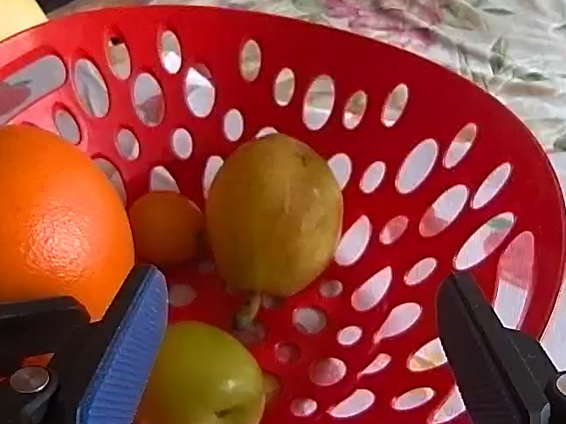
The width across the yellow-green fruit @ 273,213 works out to 5.7 cm.
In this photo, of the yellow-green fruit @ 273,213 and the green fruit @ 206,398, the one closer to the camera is the green fruit.
